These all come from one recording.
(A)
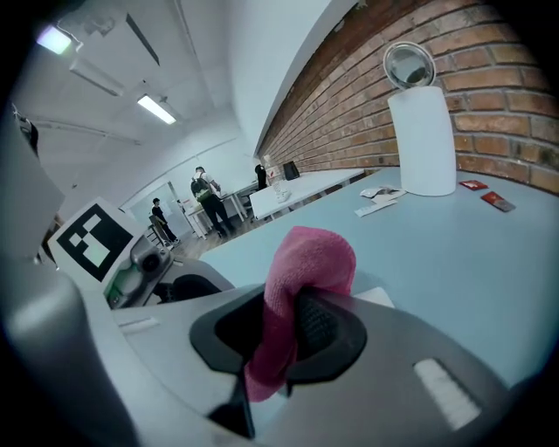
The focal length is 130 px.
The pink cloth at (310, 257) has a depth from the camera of 91 millimetres.
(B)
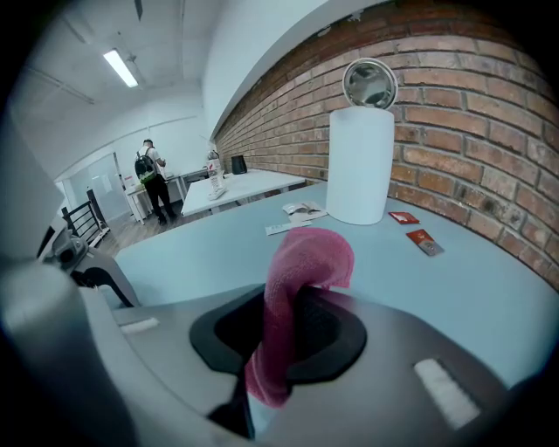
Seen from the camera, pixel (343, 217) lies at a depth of 259 millimetres.
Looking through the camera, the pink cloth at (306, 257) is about 89 millimetres away.
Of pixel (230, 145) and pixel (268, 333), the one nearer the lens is pixel (268, 333).
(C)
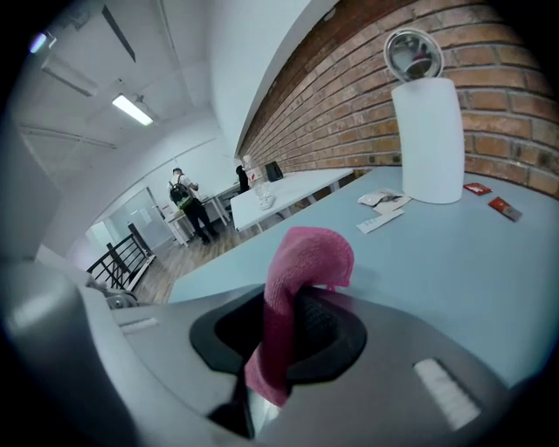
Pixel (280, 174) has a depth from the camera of 1034 millimetres.
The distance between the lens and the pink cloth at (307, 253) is 91 millimetres.
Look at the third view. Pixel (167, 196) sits 2907 millimetres from the camera.
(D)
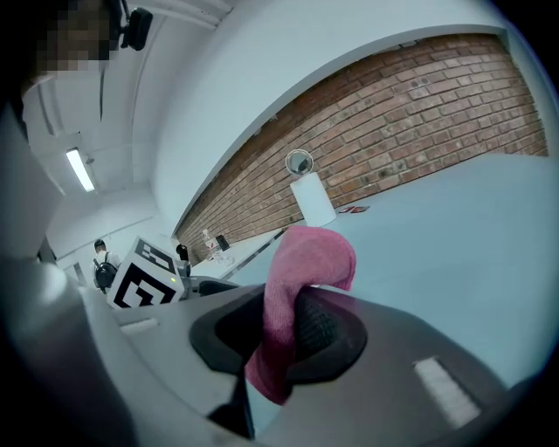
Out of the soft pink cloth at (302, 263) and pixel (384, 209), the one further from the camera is pixel (384, 209).
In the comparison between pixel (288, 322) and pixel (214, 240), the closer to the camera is pixel (288, 322).
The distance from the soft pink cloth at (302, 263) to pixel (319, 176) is 710 millimetres.
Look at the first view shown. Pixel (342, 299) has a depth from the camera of 68 millimetres.
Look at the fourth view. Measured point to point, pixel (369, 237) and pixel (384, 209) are 172 millimetres apart.
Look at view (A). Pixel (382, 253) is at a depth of 141 millimetres.
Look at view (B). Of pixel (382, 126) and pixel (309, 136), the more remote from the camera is pixel (309, 136).
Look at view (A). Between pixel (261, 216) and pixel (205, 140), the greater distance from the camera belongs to pixel (205, 140).
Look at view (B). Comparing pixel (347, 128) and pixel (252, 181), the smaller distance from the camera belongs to pixel (347, 128).
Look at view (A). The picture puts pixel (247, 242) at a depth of 322 millimetres.
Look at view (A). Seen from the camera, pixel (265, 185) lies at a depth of 2719 millimetres.
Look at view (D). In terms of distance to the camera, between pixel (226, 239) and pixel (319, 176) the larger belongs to pixel (226, 239).
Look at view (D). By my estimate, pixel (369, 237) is 267 millimetres from the camera.
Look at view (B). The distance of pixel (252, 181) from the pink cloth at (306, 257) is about 706 millimetres.
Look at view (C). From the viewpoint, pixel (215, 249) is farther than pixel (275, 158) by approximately 739 millimetres.
